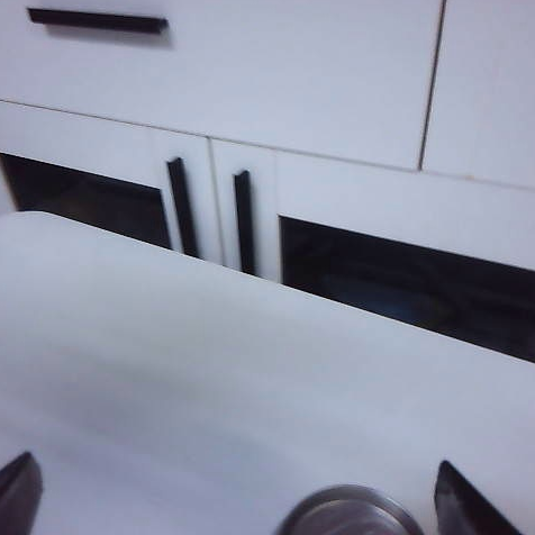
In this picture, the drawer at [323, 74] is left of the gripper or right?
right

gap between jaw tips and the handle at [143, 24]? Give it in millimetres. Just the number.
424

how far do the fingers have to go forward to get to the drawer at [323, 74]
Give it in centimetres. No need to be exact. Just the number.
36

